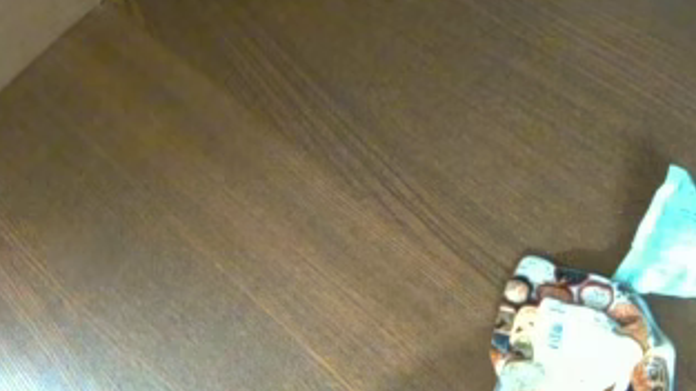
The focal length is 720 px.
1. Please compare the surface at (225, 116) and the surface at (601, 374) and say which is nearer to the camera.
The surface at (601, 374)
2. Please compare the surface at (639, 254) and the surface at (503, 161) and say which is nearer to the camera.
The surface at (639, 254)
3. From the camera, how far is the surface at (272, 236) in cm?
50.4 cm
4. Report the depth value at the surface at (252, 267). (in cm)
49.7 cm
